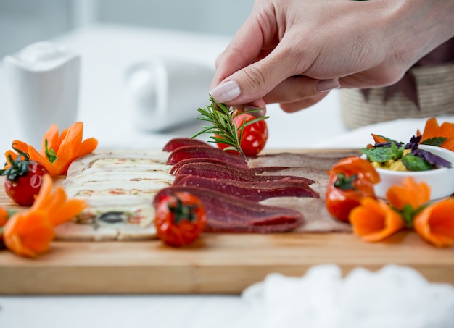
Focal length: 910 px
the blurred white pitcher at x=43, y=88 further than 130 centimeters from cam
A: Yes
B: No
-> B
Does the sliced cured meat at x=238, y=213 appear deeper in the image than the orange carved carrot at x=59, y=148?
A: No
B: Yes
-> A
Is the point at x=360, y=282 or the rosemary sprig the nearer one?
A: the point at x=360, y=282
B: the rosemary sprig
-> A
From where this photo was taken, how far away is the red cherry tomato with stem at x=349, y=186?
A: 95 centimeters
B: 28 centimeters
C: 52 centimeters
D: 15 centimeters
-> C
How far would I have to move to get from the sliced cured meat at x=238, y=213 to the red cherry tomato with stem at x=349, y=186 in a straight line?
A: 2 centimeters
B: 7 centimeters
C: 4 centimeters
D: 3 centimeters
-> B
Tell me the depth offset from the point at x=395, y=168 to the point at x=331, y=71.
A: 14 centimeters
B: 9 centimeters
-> B
